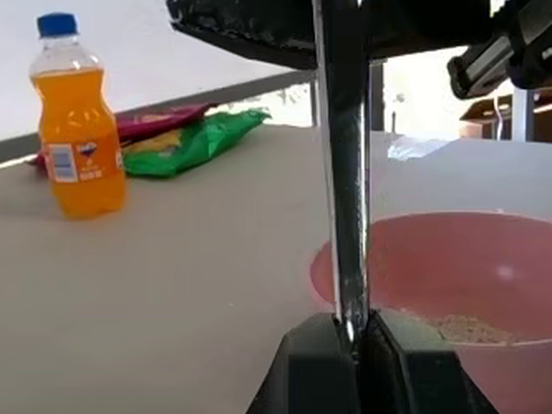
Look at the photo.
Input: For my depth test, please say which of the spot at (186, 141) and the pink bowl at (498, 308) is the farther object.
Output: spot at (186, 141)
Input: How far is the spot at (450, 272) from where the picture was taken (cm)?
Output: 32.3
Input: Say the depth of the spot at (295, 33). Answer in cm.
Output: 13.6
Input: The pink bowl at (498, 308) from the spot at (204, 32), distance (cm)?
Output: 22.4
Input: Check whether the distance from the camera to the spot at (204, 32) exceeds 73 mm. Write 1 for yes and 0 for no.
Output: 1
